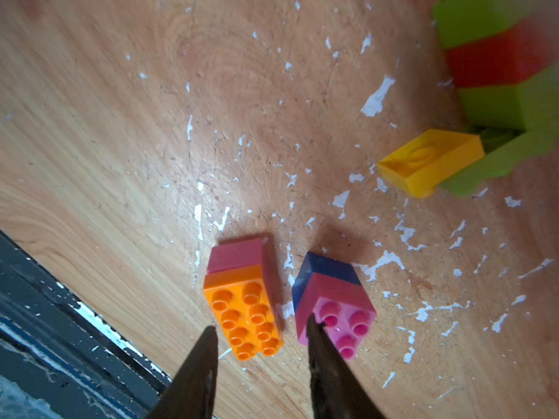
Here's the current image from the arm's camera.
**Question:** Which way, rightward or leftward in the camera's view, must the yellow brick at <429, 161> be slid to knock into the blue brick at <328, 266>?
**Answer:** leftward

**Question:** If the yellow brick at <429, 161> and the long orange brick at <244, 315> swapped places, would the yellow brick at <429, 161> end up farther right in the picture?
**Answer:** no

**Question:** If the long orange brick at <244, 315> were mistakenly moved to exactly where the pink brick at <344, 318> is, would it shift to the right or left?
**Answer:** right

